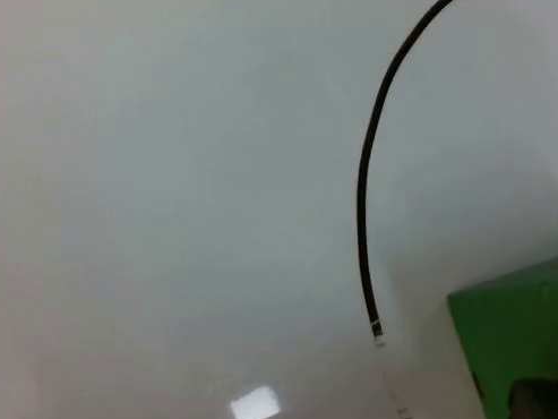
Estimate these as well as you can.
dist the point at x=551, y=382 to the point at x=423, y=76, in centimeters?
8.0

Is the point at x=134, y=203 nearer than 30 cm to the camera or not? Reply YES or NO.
YES

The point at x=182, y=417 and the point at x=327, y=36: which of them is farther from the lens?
point at x=327, y=36

